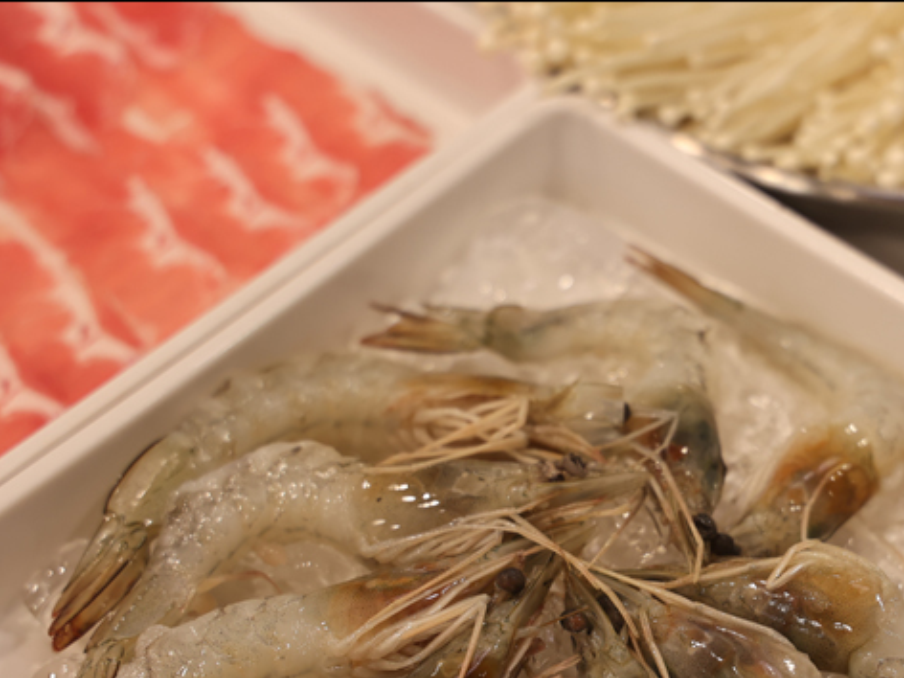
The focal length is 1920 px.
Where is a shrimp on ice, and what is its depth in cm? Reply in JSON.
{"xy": [309, 510], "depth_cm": 34.6}
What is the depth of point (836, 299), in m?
0.390
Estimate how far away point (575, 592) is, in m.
0.339
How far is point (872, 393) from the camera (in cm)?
36.9
